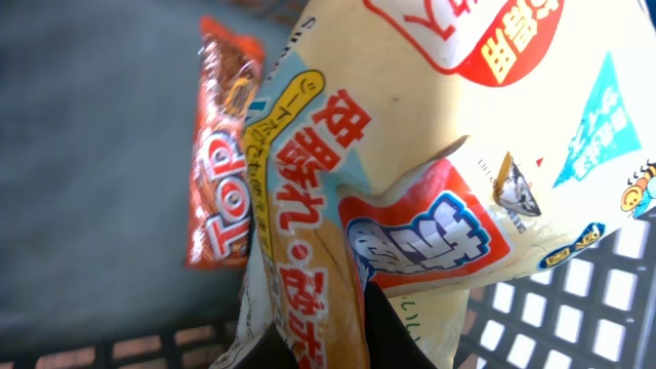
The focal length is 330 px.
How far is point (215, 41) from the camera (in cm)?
22.2
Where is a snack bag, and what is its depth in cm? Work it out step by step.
Pixel: (231, 52)
Opposite edges: (216, 266), (232, 33)
Span in pixels = √((232 − 216)² + (266 − 33)²) = 234 px
True span ≈ 16.5 cm
Depth = focal length × true span ÷ span in pixels = 330 × 16.5 ÷ 234 = 23.3 cm
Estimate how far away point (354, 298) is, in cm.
6.2
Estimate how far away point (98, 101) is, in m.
0.193
